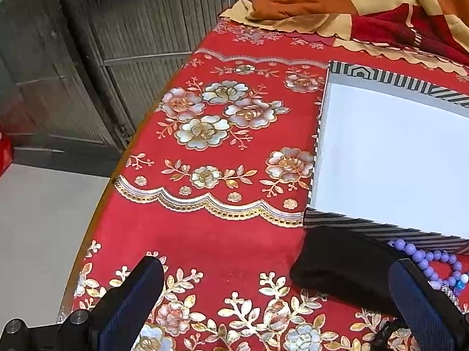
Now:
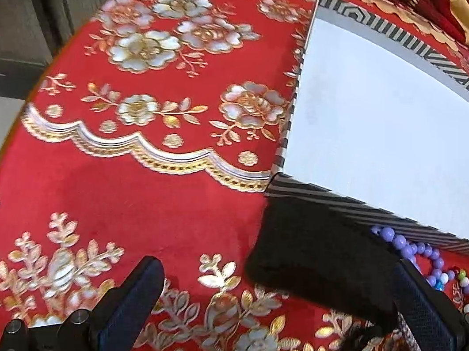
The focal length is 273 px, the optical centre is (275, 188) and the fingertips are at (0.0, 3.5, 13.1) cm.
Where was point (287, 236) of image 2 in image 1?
[318, 251]
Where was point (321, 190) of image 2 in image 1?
[339, 216]
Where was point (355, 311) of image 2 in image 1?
[382, 309]
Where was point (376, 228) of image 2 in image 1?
[391, 241]
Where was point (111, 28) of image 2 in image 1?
[173, 116]
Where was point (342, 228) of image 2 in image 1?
[363, 244]
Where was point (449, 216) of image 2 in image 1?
[465, 222]
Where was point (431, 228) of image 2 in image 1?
[440, 235]
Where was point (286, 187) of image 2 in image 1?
[314, 218]
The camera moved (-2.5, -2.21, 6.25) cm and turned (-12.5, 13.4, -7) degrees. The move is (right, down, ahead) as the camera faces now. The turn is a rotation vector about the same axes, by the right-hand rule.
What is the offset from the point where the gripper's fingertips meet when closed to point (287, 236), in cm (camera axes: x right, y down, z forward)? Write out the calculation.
Match in image 1: (318, 251)
Lens distortion: small
With the camera's turn undone = (318, 251) rotated by (12.5, -13.4, 7) degrees = (249, 191)
Disparity in y = 191 - 236 = -45 px
Pixels from centre = 191 - 188 = 3 px
Depth = (focal length · move down - pixels from centre · move ahead) / disparity = (273 · (-2.21) - 3 · 6.25) / (-45) = (-603.33 - 18.75) / (-45) = -622.08 / (-45) = 13.8 cm
Right of the camera = (x - centre x) · depth / focal length = (287 - 275) · 13.8 / 273 = 0.6 cm
Down from the camera = (y - centre y) · depth / focal length = (236 - 188) · 13.8 / 273 = 2.4 cm
Offset = (right, down, depth) - fingertips = (0.6, 2.4, 13.8) - (0.0, 3.5, 13.1) = (0.6, -1.1, 0.7) cm
Would the fingertips close on that exact spot? maybe
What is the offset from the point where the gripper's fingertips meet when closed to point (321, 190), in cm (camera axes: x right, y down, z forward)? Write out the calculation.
Match in image 1: (339, 216)
Lens distortion: small
With the camera's turn undone = (339, 216) rotated by (12.5, -13.4, 7) degrees = (274, 160)
Disparity in x = 274 - 321 = -47 px
Pixels from centre = 274 - 275 = -1 px
Depth = (focal length · move right - pixels from centre · move ahead) / disparity = (273 · (-2.5) - (-1) · 6.25) / (-47) = (-682.5 - (-6.25)) / (-47) = -676.25 / (-47) = 14.4 cm
Right of the camera = (x - centre x) · depth / focal length = (321 - 275) · 14.4 / 273 = 2.4 cm
Down from the camera = (y - centre y) · depth / focal length = (190 - 188) · 14.4 / 273 = 0.1 cm
Offset = (right, down, depth) - fingertips = (2.4, 0.1, 14.4) - (0.0, 3.5, 13.1) = (2.4, -3.4, 1.3) cm
Would the fingertips close on that exact spot? no
